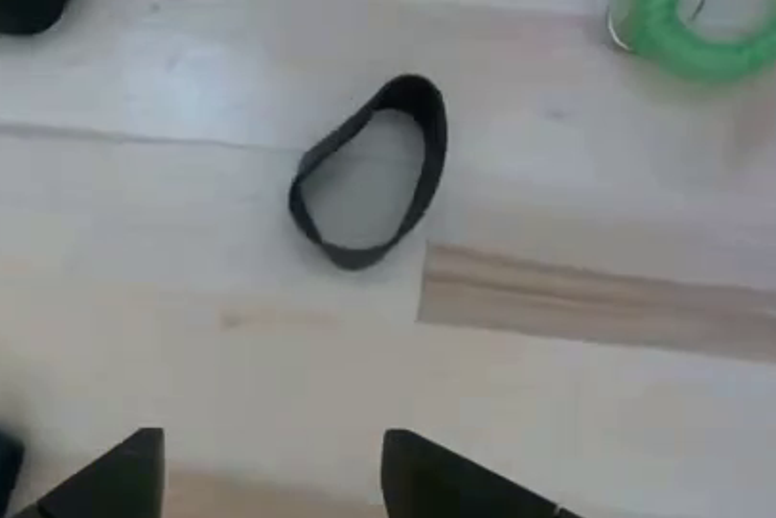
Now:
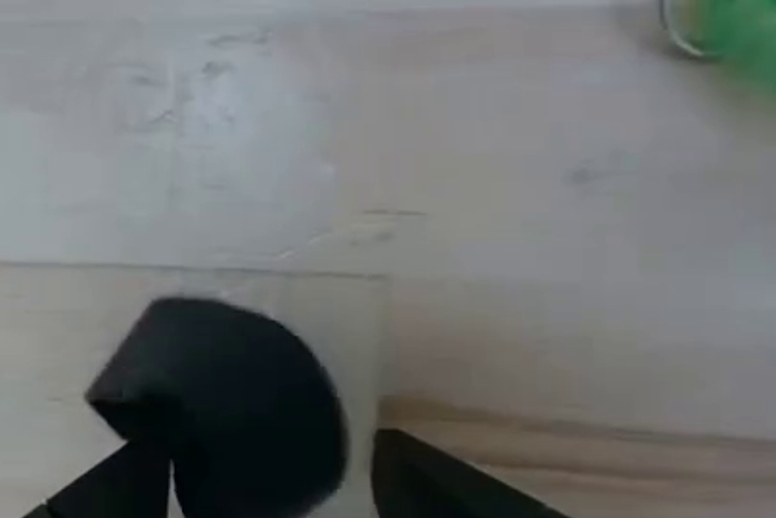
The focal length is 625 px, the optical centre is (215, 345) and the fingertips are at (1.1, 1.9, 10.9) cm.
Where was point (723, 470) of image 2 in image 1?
[636, 297]
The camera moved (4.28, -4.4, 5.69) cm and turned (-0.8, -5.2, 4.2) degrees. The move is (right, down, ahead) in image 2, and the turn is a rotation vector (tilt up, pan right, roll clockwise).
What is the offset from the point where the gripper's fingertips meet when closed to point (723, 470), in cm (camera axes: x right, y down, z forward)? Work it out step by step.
In image 1: (636, 297)
Lens distortion: small
Corrected for the turn = (636, 297) rotated by (0.8, 5.2, -4.2) degrees = (719, 249)
Shift in y = 249 - 470 = -221 px
Pixels from centre = 249 - 345 = -96 px
Depth = (focal length × move down - pixels from centre × move ahead) / shift = (625 × (-4.4) - (-96) × 5.69) / (-221) = (-2750 - (-546.24)) / (-221) = -2203.76 / (-221) = 10.0 cm
Right of the camera = (x - centre x) × depth / focal length = (723 - 215) × 10.0 / 625 = 8.1 cm
Down from the camera = (y - centre y) × depth / focal length = (470 - 345) × 10.0 / 625 = 2.0 cm
From the fingertips = (right, down, depth) - fingertips = (8.1, 2.0, 10.0) - (1.1, 1.9, 10.9) = (7.0, 0.1, -0.9) cm
Would closing now pinch that exact spot? no
